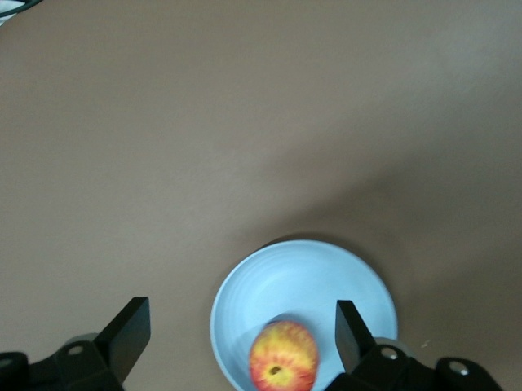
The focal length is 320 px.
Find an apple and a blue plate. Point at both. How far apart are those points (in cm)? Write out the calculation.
Apple: at (283, 360), depth ≈ 30.6 cm
Blue plate: at (292, 280), depth ≈ 35.9 cm
Difference in the image plane ≈ 6.6 cm
Depth difference = 35.9 − 30.6 = 5.3 cm
Distance = √(difference in the image plane² + depth difference²) = √(6.6² + 5.3²) = 8.5 cm
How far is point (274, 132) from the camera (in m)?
0.35
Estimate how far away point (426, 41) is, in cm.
33.3
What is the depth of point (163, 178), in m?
0.37
